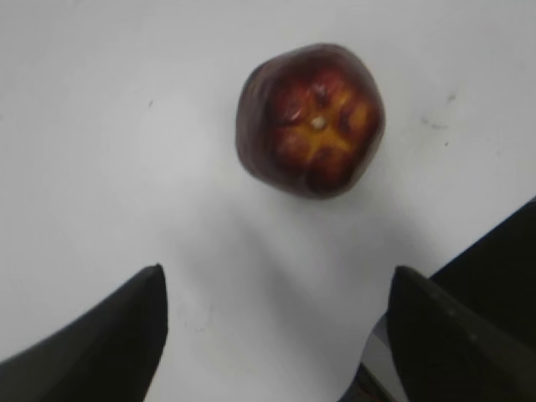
How far does the apple at x=311, y=115 lie from the point of view of this shot, in centimeters? A rough figure will do.
16 cm

What would you say the width of the apple at x=311, y=115 is, in centimeters? A rough figure will do.
7 cm

